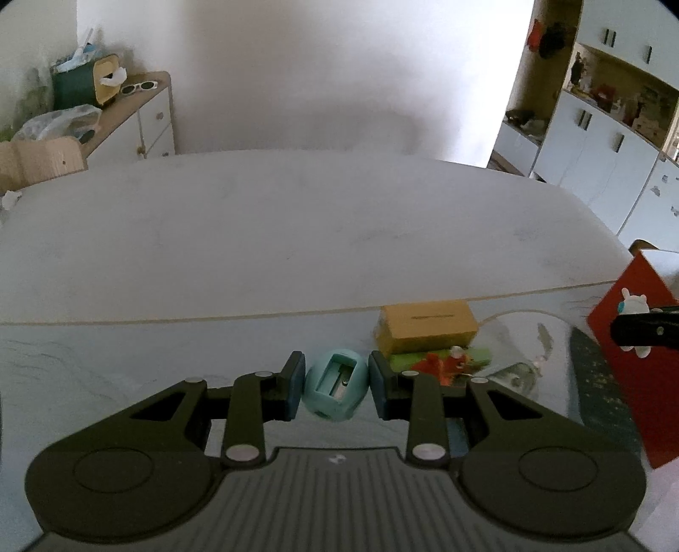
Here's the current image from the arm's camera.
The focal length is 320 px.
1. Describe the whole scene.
A black gripper with two jaws is over a pale marble-patterned table, with a small round teal pencil sharpener between its jaws. Beyond it on the table are a yellowish-brown box and a few small items, with a red object at the right edge. In the background are a plain light wall, a cluttered low cabinet on the left and tall white cabinets on the right.
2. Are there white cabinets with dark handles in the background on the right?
Yes, there are white cabinets with dark handles in the background on the right.
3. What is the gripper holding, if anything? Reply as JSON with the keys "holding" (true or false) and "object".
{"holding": true, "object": "teal pencil sharpener"}
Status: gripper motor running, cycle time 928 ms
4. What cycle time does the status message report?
The status message reports a cycle time of 928 ms.
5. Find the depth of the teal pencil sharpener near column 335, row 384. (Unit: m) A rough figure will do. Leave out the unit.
0.13
